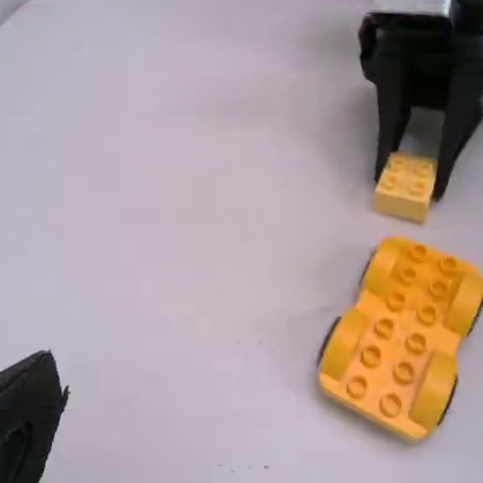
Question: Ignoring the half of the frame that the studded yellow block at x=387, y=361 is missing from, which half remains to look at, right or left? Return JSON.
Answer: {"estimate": "right"}

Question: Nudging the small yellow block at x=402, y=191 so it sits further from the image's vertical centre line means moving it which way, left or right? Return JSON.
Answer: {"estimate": "right"}

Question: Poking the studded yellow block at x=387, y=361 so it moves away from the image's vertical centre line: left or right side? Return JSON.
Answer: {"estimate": "left"}

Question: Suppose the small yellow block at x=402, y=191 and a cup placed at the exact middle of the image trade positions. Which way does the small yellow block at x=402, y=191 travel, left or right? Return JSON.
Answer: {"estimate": "left"}

